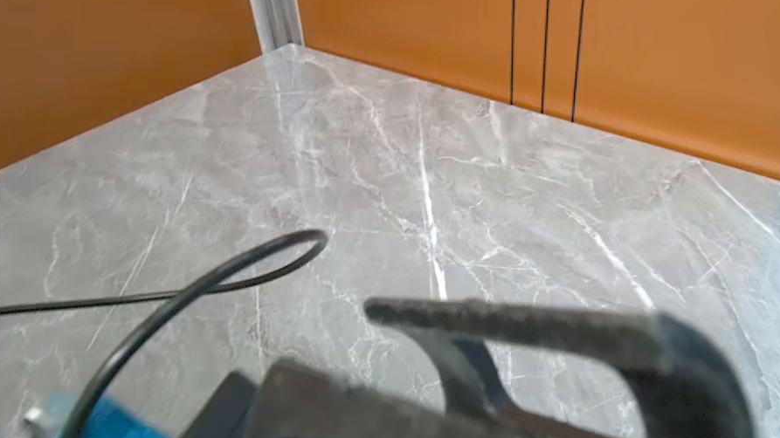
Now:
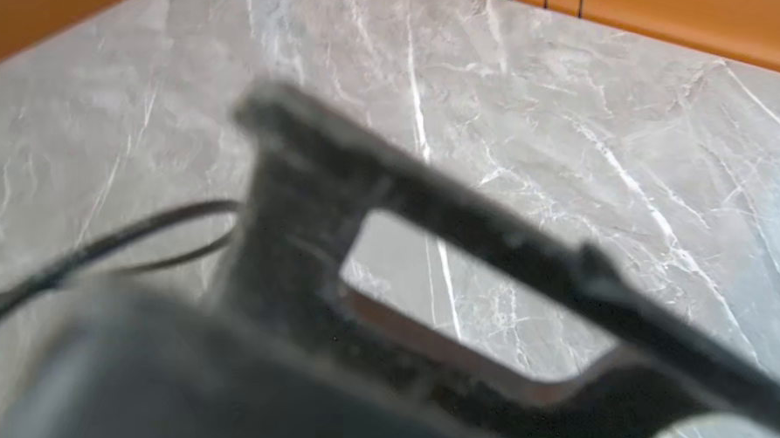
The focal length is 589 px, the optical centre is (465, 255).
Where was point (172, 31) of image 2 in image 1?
[208, 123]
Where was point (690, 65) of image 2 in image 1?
[670, 164]
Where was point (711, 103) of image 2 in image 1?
[688, 196]
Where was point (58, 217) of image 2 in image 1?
[100, 279]
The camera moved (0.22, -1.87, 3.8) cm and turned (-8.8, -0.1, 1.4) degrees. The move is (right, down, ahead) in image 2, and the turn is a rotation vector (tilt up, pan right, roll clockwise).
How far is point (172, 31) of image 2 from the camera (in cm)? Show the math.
Match in image 1: (208, 123)
Lens distortion: small, but non-square pixels can throw off triangulation
Depth: about 51.8 cm
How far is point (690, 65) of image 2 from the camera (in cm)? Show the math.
Match in image 1: (670, 164)
Lens distortion: small, but non-square pixels can throw off triangulation
Depth: about 44.5 cm
